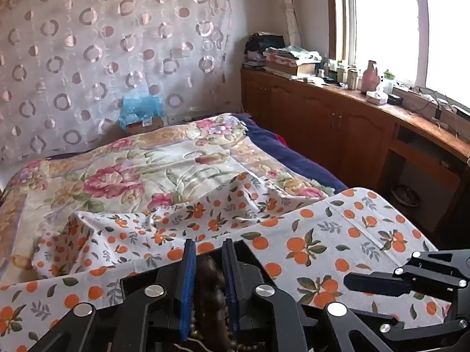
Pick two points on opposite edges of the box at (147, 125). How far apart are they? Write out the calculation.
True span ≈ 30.5 cm
Edges: (125, 131), (163, 121)
Apparent span = √((163 - 125)² + (131 - 121)²) = 39 px
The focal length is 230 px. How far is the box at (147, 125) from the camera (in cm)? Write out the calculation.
Depth = focal length · true span / apparent span = 230 · 30.5 / 39 = 179.9 cm
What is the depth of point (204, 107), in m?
2.05
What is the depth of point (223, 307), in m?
0.12
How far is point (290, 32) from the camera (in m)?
1.59
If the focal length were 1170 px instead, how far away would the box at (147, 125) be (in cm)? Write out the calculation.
Depth = focal length · true span / apparent span = 1170 · 30.5 / 39 = 915.0 cm
